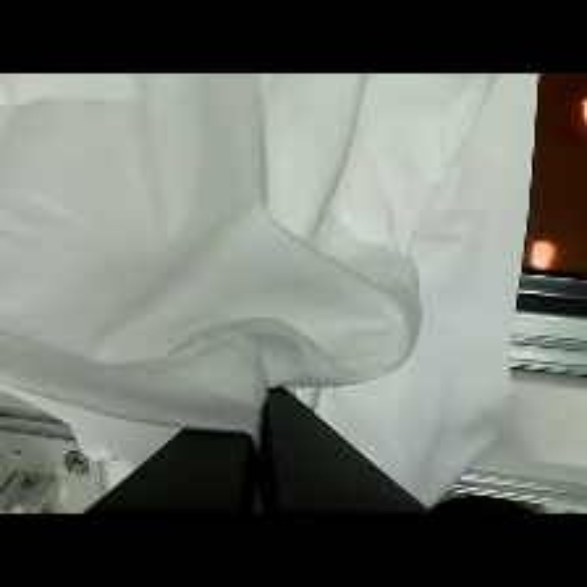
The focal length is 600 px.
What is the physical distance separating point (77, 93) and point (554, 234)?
0.860ft

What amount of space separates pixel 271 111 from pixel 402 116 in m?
0.06

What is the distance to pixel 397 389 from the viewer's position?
39.4 centimetres

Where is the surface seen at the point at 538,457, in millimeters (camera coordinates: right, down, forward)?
(187, 87, 397)

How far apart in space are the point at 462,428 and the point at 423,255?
12.7 cm

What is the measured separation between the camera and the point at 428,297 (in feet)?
1.18

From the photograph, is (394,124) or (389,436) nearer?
(394,124)

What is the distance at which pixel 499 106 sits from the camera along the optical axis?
30.9cm

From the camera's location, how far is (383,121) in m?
0.26

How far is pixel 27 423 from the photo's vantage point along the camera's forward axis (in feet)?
1.50

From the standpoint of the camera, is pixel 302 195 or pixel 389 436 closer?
pixel 302 195

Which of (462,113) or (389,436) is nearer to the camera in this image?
(462,113)

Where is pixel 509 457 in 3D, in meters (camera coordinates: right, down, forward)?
(0.170, 0.088, 0.401)

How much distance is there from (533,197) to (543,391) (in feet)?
0.41

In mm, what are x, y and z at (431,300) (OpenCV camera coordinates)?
(106, -15, 361)

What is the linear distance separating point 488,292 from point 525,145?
0.279 feet

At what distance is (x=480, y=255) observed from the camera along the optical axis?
0.35 metres

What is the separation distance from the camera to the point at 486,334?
368 millimetres

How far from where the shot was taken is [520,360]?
0.37 metres

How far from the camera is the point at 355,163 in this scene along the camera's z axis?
262 millimetres

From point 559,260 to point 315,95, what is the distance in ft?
0.58
